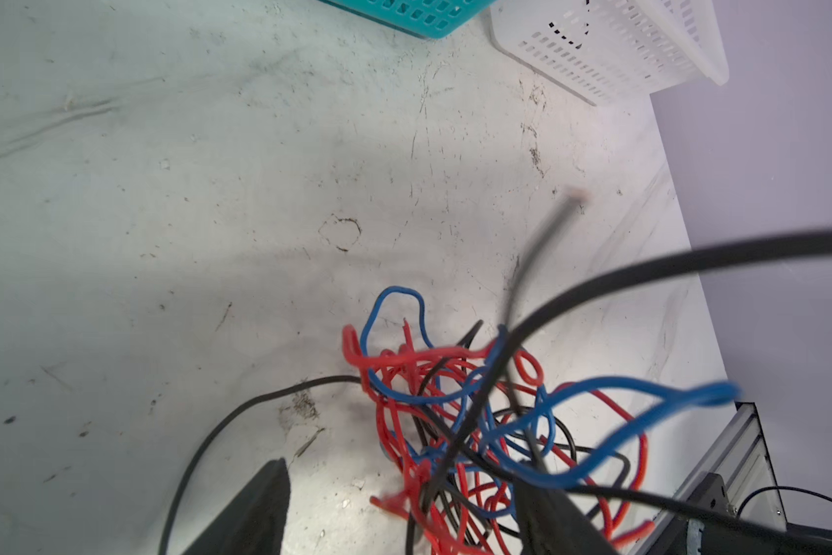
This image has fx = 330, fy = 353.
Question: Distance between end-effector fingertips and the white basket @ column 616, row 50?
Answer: About 36.3 centimeters from the white basket @ column 616, row 50.

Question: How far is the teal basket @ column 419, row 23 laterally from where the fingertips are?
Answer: Roughly 1.3 centimeters right for the teal basket @ column 419, row 23.

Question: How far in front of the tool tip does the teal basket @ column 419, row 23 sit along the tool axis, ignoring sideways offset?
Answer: The teal basket @ column 419, row 23: 21.7 centimeters.

